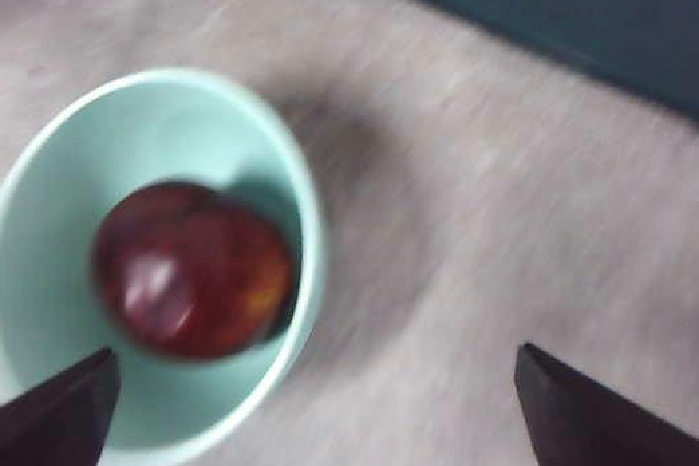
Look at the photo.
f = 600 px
Question: Suppose the plum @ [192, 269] gets flicked horizontally so it crosses the whole picture before leaving. Does it go right or left?
Answer: right

Question: Ignoring the half of the frame that the plum is in, which half remains to look at, left or right?
Answer: right

